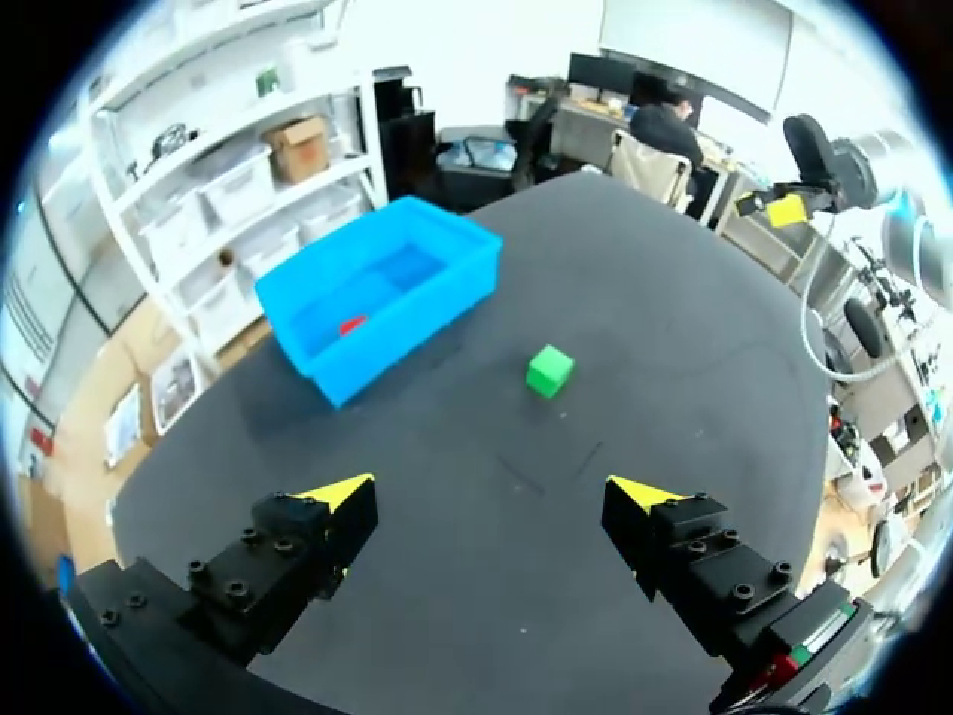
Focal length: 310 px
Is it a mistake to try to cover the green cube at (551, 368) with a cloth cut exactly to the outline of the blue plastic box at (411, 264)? no
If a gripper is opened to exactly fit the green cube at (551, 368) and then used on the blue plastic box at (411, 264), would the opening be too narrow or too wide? too narrow
